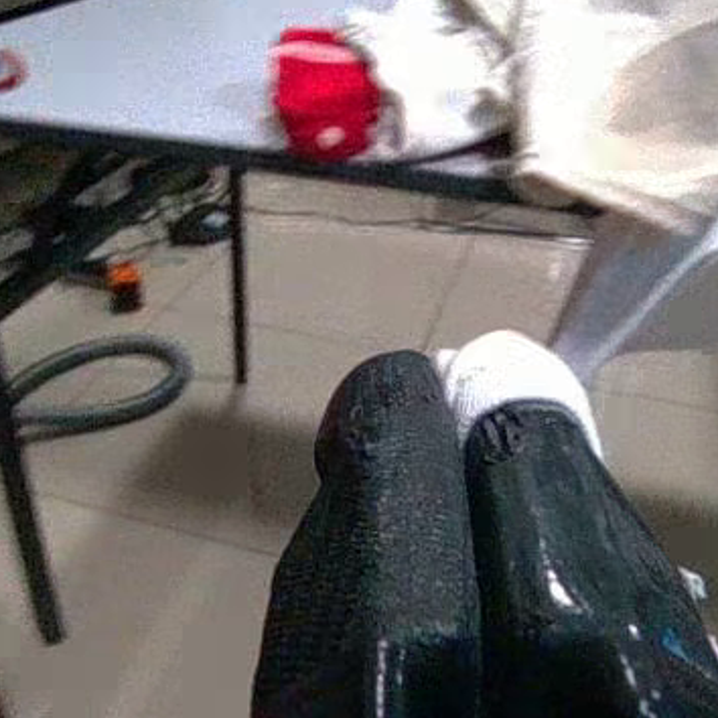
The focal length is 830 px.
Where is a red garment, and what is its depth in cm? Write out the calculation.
Position in the image: (325, 90)
Edge pixels: (274, 94), (380, 94)
Apparent size = 380 - 274 = 106 px
True size ≈ 6.4 cm
Distance = focal length × true size / apparent size = 830 × 6.4 / 106 = 50.1 cm
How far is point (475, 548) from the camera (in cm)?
6.7
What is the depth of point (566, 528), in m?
0.065
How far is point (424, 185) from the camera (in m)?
0.512
